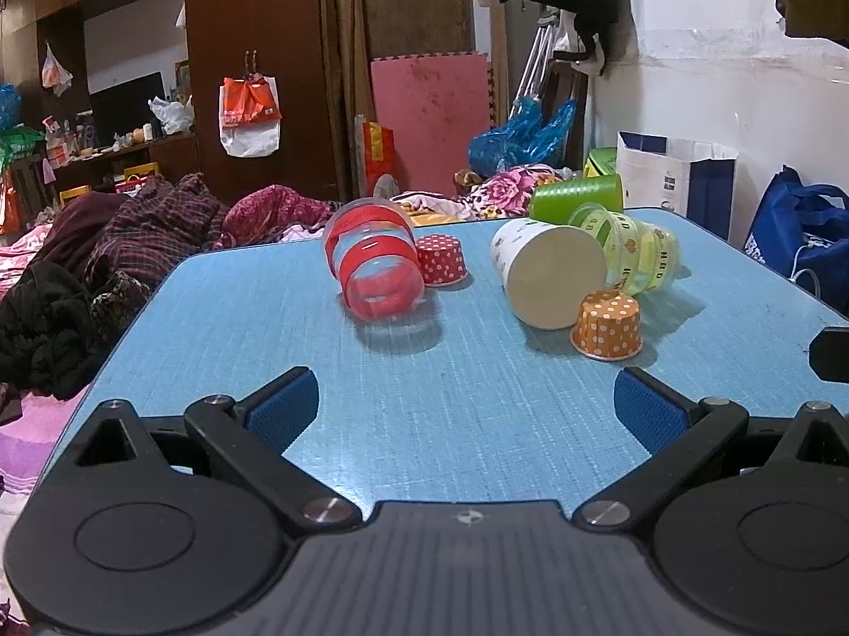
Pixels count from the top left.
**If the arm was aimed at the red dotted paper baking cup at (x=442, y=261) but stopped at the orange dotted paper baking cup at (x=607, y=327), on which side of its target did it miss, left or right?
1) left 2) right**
2)

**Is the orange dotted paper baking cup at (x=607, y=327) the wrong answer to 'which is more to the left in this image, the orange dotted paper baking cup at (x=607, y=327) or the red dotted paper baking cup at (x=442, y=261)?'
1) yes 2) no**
1)

